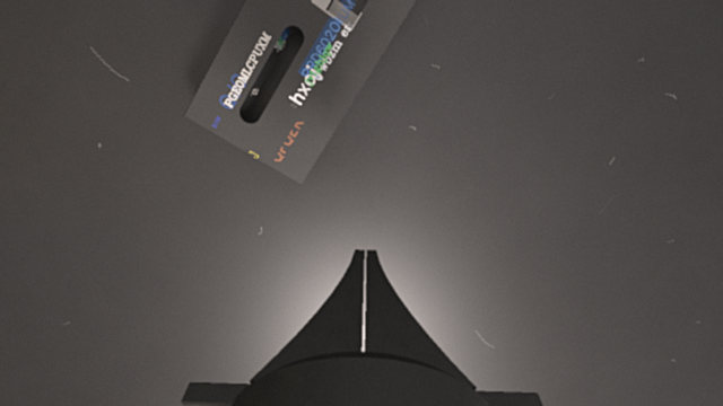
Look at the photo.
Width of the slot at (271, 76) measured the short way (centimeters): 1.1
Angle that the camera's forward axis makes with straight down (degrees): 17
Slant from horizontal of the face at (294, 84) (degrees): 0
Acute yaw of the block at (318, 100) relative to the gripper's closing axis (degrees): 58
